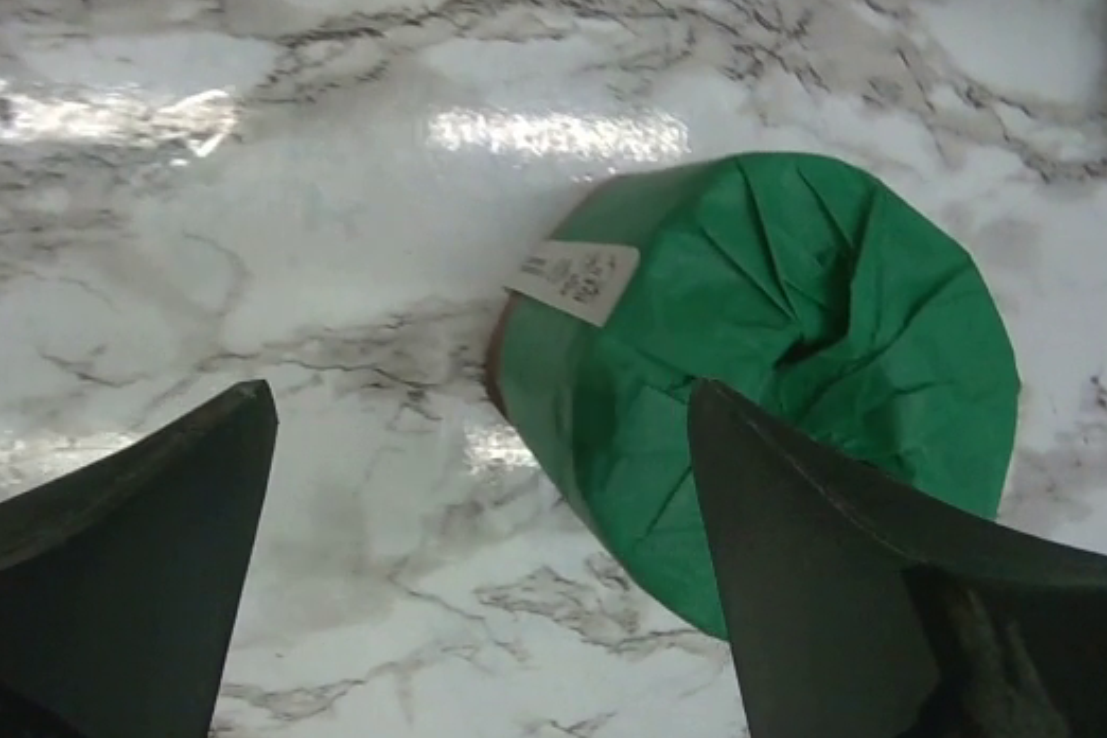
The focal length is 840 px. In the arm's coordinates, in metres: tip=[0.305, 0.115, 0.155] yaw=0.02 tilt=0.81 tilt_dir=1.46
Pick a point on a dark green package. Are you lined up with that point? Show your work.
Dark green package: at (789, 283)
Going straight down, the gripper lands at: (436, 324)
Error right in the picture ≈ 0.069 m
Error up in the picture ≈ 0.019 m
Picture right, in the arm's axes = (cos(yaw), sin(yaw)) = (cos(0.02), sin(0.02)) = (1.000, 0.020)
Picture up, in the arm's axes = (-sin(yaw), cos(yaw)) = (-0.020, 1.000)
Move = error right × picture right + error up × picture up = 0.069 × (1.000, 0.020) + 0.019 × (-0.020, 1.000) = (0.069, 0.020) m
Goal = tip + move = (0.305, 0.115) + (0.069, 0.020) = (0.374, 0.135) m
Length of the move = √(0.069² + 0.020²) = 0.072 m
Lined up (within 0.02 m)? 0.072 ≥ 0.02, so no
